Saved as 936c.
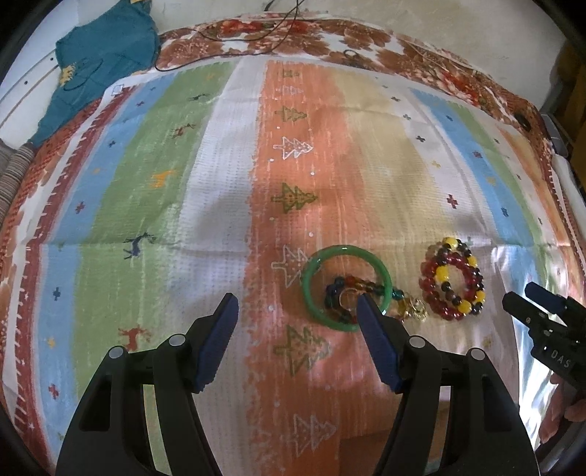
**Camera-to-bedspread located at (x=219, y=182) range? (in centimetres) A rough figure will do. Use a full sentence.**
From the lens, the bedspread located at (x=219, y=182) is about 21 cm away.

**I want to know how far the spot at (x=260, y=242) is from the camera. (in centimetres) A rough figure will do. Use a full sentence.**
Seen from the camera, the spot at (x=260, y=242) lies at a depth of 19 cm.

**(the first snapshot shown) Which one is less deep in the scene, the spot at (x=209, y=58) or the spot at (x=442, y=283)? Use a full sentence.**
Between the spot at (x=209, y=58) and the spot at (x=442, y=283), the one that comes first in depth is the spot at (x=442, y=283).

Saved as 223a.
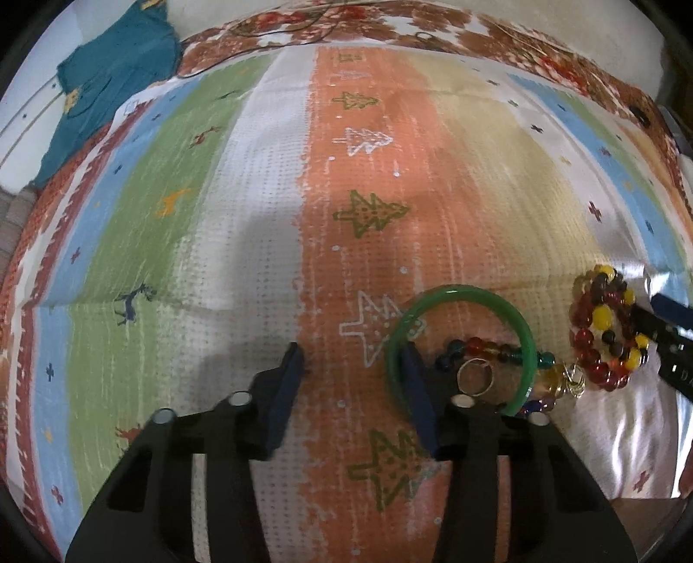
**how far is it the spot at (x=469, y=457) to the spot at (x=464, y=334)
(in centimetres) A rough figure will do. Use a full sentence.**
The distance from the spot at (x=469, y=457) to the spot at (x=464, y=334) is 8 cm.

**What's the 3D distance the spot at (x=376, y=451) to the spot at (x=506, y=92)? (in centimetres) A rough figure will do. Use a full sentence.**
Measured point to point, the spot at (x=376, y=451) and the spot at (x=506, y=92) are 40 cm apart.

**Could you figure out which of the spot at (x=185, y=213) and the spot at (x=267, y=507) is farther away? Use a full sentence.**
Comparing how far the spot at (x=185, y=213) and the spot at (x=267, y=507) are from the camera, the farther is the spot at (x=185, y=213).

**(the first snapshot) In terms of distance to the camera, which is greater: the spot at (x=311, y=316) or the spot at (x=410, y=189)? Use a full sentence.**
Given the spot at (x=311, y=316) and the spot at (x=410, y=189), the farther one from the lens is the spot at (x=410, y=189).

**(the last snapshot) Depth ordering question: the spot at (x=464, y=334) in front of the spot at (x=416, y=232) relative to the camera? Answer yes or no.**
Yes.

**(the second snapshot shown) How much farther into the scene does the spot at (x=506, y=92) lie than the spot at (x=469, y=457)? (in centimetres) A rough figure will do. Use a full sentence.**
Along the optical axis, the spot at (x=506, y=92) is offset behind the spot at (x=469, y=457) by 19 cm.

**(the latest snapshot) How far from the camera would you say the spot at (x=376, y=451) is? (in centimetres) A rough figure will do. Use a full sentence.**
In camera coordinates, the spot at (x=376, y=451) has a depth of 10 cm.

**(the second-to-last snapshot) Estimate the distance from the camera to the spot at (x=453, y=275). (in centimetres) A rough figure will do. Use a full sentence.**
The spot at (x=453, y=275) lies at roughly 19 cm from the camera.

